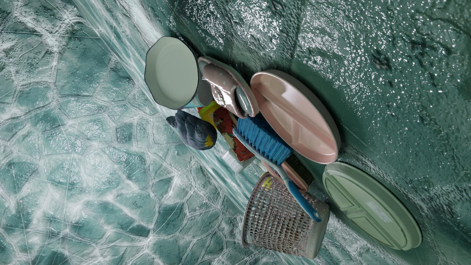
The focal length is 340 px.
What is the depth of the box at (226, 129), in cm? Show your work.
Edges: (216, 109), (250, 158)
True size across the line of sight: about 17.6 cm
Size in the image = sqrt((250 - 216)^2 + (158 - 109)^2) = 60 px
Depth = focal length * true size / size in the image = 340 * 17.6 / 60 = 99.7 cm
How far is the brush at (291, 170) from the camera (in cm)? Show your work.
Edges: (261, 161), (313, 179)
True size across the line of sight: about 14.3 cm
Size in the image = sqrt((313 - 261)^2 + (179 - 161)^2) = 55 px
Depth = focal length * true size / size in the image = 340 * 14.3 / 55 = 88.4 cm
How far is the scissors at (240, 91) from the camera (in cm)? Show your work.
Edges: (233, 70), (254, 116)
True size across the line of sight: about 11.3 cm
Size in the image = sqrt((254 - 233)^2 + (116 - 70)^2) = 51 px
Depth = focal length * true size / size in the image = 340 * 11.3 / 51 = 75.3 cm
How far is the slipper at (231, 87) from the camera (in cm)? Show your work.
Edges: (204, 56), (245, 117)
True size across the line of sight: about 17.5 cm
Size in the image = sqrt((245 - 204)^2 + (117 - 56)^2) = 73 px
Depth = focal length * true size / size in the image = 340 * 17.5 / 73 = 81.5 cm
